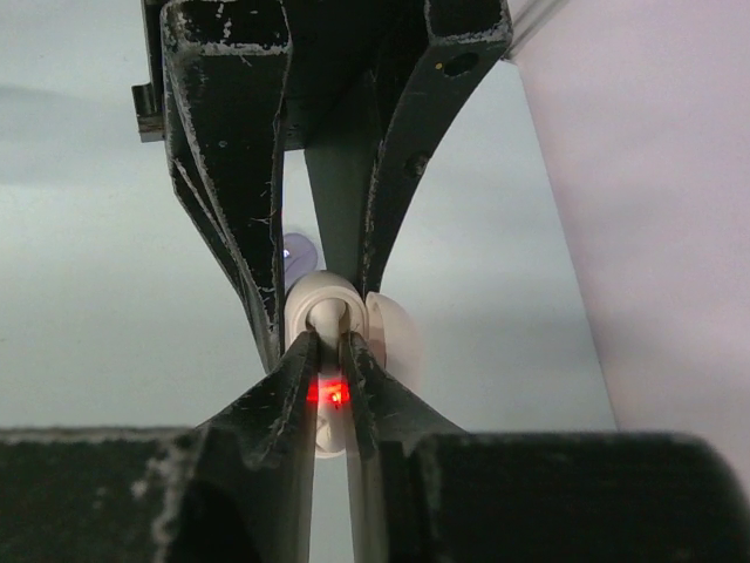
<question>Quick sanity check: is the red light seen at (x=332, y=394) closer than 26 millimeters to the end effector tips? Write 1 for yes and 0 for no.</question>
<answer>1</answer>
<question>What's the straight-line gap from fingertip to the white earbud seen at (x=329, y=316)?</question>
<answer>The fingertips are 0.008 meters from the white earbud seen at (x=329, y=316).</answer>
